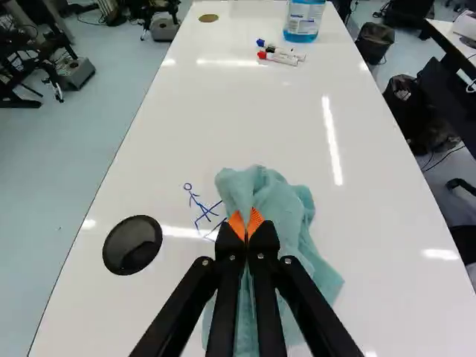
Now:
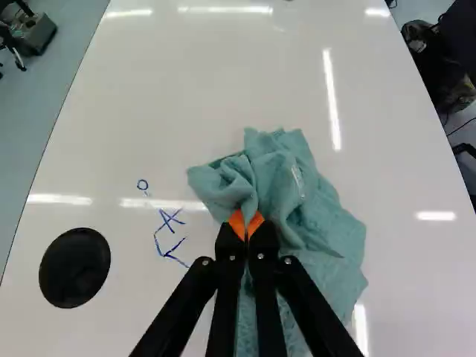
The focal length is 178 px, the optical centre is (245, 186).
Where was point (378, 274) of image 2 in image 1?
[368, 259]
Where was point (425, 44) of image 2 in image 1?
[409, 93]
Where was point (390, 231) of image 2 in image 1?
[375, 227]
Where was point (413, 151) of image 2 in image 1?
[391, 170]
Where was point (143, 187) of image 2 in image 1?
[188, 188]
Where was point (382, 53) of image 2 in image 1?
[365, 102]
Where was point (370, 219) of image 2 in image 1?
[359, 217]
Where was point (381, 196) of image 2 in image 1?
[368, 201]
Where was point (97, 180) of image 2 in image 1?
[154, 182]
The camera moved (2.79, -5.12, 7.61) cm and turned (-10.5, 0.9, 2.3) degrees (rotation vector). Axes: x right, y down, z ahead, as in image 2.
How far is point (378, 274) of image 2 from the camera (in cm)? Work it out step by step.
In image 1: (368, 259)
Lens distortion: small
Without the rotation = (368, 259) rotated by (10.5, -0.9, -2.3) degrees = (360, 218)
Disparity in y = 218 − 274 = -56 px
Pixels from centre = 218 − 186 = 32 px
Depth = (focal length × move down − pixels from centre × move ahead) / disparity = (178 × (-5.12) − 32 × 7.61) / (-56) = (-911.36 − 243.52) / (-56) = -1154.88 / (-56) = 20.6 cm
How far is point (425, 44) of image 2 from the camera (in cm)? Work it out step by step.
In image 1: (409, 93)
Lens distortion: too large to triangulate
Depth by eye ≈ 81.8 cm
